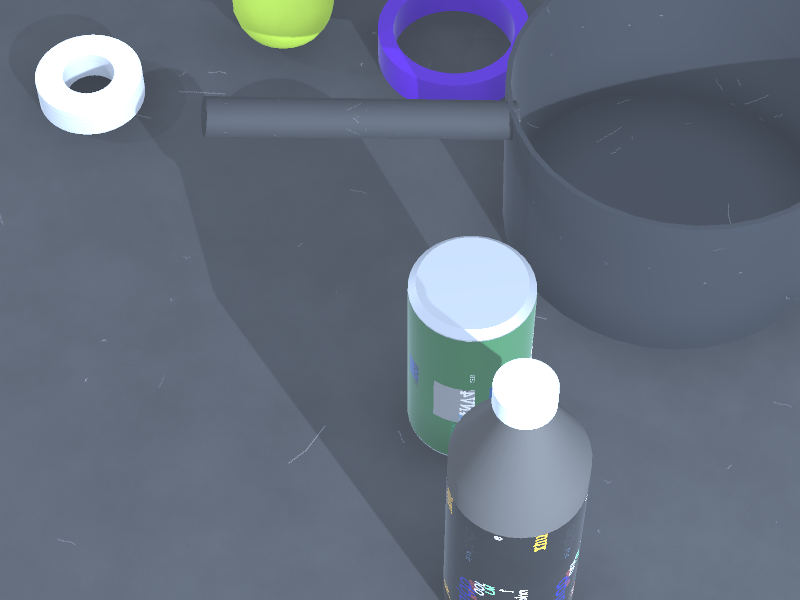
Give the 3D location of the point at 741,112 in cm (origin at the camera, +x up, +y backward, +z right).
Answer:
(11.6, -122.9, 21.1)

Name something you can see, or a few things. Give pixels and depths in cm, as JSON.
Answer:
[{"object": "can", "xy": [463, 329], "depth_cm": 99.1}]

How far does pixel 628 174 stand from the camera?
1.200 meters

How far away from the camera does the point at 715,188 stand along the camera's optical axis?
119.4 centimetres

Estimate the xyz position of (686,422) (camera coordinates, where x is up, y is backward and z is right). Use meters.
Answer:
(-0.068, -1.102, 0.159)

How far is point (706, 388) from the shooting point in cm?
111.5

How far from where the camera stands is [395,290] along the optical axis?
1155 mm

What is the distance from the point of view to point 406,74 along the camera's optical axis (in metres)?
1.223

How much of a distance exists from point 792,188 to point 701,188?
0.179 feet

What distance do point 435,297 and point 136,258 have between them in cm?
24.2

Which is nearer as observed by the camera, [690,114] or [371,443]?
[371,443]

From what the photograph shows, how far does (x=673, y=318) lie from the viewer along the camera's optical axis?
43.50 inches

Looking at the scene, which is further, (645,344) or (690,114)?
(690,114)

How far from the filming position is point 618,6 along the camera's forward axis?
117.3 centimetres

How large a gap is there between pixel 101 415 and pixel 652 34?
40.0cm

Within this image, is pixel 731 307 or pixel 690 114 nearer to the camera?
pixel 731 307

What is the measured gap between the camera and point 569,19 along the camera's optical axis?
45.64 inches

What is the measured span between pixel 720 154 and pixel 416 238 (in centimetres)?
19.5
